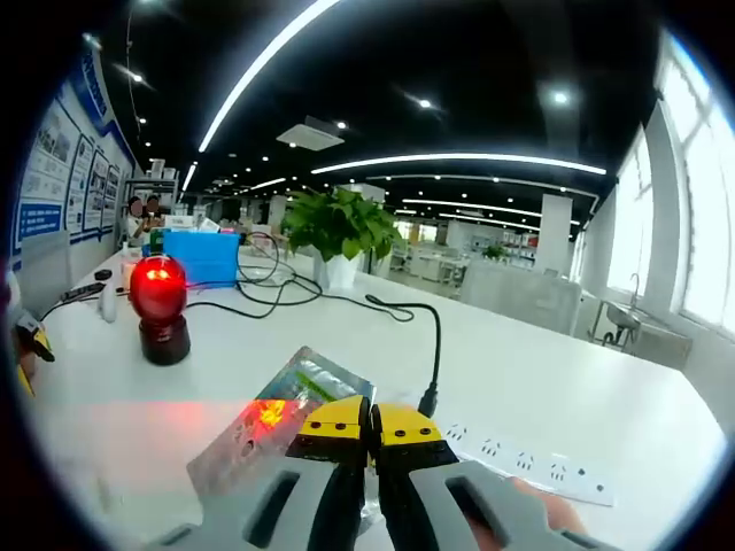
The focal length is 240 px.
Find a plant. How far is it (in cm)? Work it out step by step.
Location: (346, 224)
Edges: (284, 227), (393, 222)
Size in pixels = sqrt((393 - 284)^2 + (227 - 222)^2) = 109 px
Actual size ≈ 30.9 cm
Depth = focal length * actual size / size in pixels = 240 * 30.9 / 109 = 68.0 cm
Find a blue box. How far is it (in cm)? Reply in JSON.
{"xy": [208, 255], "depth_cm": 50.6}
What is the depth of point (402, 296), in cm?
77.3
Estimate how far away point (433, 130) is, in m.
3.07
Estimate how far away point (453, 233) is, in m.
4.88
